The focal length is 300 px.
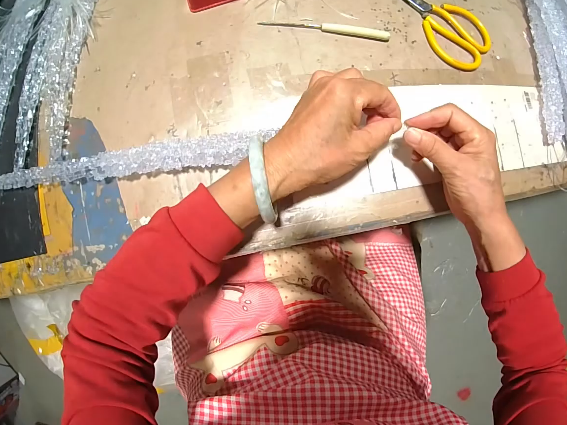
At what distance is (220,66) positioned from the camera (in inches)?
11.97

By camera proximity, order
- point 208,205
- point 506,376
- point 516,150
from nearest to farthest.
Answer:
1. point 208,205
2. point 506,376
3. point 516,150

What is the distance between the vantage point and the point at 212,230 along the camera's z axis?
0.22m

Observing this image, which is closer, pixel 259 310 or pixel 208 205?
pixel 208 205

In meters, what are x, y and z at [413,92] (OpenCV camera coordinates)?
(0.142, -0.138, 0.300)

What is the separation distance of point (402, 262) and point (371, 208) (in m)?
0.26

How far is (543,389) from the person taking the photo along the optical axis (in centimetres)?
17.5

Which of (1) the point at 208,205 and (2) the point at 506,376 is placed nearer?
(1) the point at 208,205

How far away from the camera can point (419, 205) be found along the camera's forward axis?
0.30m

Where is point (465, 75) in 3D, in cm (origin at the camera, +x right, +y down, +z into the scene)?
(21.8, -17.3, 29.6)

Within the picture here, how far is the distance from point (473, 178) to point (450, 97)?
0.14m

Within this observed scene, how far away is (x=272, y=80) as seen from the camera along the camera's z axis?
305mm

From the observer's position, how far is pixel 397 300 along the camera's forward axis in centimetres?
45.3

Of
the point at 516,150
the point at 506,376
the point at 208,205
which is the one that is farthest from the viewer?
the point at 516,150

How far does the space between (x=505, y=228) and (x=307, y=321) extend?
0.28 metres

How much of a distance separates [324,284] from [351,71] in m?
0.32

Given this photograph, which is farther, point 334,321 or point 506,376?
point 334,321

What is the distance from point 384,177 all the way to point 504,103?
205 mm

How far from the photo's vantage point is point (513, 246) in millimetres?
221

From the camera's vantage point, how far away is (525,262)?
0.22 metres

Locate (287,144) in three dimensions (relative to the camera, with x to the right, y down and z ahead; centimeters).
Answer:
(0.2, -5.0, 22.0)

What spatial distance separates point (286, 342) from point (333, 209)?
0.17 meters

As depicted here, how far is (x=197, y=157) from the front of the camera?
0.28 metres
